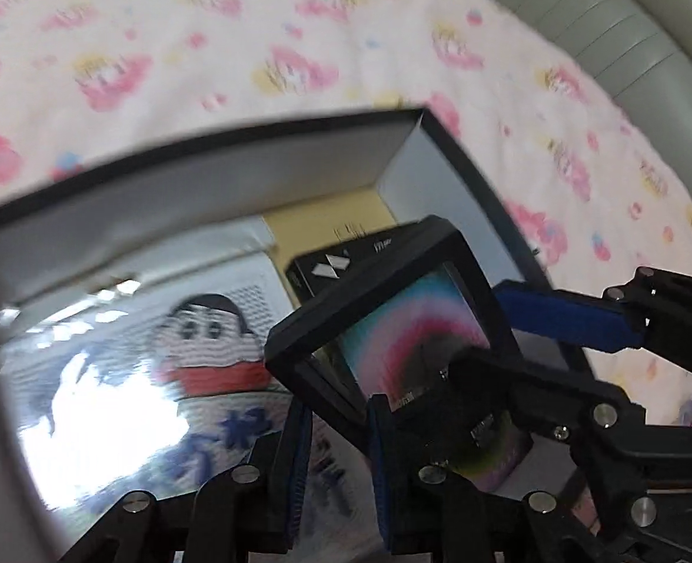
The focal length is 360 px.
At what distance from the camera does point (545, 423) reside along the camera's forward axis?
0.078 meters

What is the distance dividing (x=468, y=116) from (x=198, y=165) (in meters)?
0.306

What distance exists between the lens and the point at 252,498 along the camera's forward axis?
0.223 ft

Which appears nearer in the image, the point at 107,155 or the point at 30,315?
the point at 30,315

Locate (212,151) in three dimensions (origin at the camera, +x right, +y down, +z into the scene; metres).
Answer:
(-0.060, -0.060, 0.149)

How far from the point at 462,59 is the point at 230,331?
43.5 cm

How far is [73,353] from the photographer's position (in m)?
0.137

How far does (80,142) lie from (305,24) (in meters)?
0.304

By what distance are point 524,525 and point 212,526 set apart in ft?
0.211

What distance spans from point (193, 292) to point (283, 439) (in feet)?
0.364

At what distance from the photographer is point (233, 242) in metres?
0.203

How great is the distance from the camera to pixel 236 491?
0.218ft

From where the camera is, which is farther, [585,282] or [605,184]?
[605,184]

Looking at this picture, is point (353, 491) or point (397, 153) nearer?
point (353, 491)

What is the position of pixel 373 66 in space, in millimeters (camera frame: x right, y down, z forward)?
(32, -243, 355)

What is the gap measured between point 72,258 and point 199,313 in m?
0.077

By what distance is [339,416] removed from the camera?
0.104 meters

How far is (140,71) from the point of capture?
25.9 centimetres

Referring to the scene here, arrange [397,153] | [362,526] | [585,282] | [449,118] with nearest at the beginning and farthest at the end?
[362,526] < [397,153] < [585,282] < [449,118]

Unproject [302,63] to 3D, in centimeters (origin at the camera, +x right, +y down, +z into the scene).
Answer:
(-4.5, -23.5, 33.5)

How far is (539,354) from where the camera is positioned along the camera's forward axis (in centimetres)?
19.5

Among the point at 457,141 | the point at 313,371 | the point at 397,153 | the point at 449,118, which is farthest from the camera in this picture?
the point at 449,118

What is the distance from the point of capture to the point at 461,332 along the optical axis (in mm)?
107
